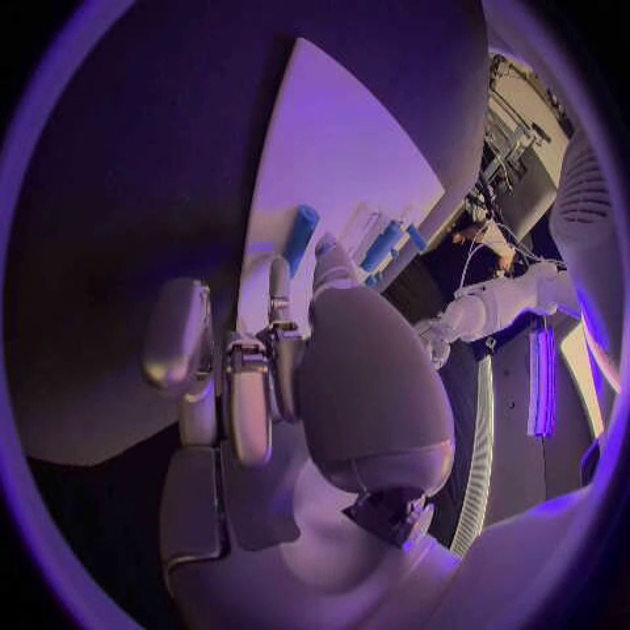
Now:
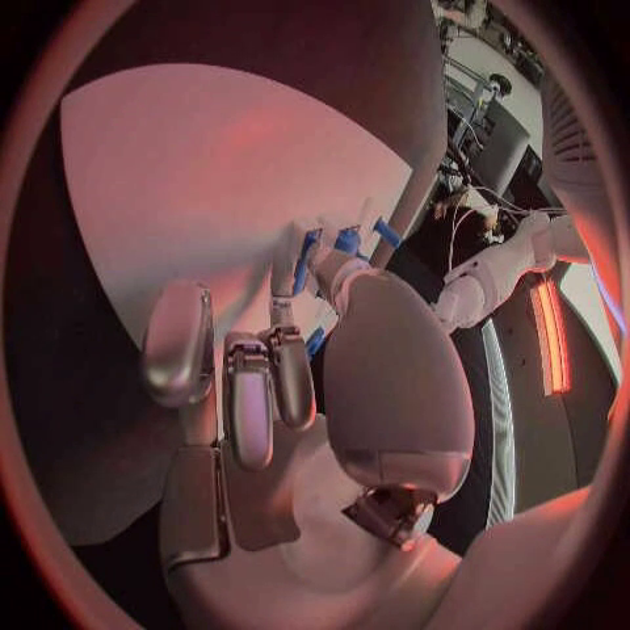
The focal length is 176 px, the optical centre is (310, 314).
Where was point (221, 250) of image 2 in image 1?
[322, 197]
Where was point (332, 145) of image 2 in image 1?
[399, 155]
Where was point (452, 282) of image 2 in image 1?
[460, 298]
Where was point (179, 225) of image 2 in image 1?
[311, 166]
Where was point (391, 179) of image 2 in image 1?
[426, 191]
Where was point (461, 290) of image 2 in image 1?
[467, 306]
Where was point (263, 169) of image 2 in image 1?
[361, 156]
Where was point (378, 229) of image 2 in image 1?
[409, 231]
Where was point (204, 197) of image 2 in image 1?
[329, 157]
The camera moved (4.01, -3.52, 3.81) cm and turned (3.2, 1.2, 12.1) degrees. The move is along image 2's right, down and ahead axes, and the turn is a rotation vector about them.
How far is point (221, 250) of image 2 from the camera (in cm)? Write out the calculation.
In image 1: (322, 197)
Lens distortion: too large to triangulate
Depth by eye ~ 8.5 cm
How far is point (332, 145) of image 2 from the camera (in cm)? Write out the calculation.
In image 1: (399, 155)
Lens distortion: too large to triangulate
Depth by eye ~ 9.8 cm
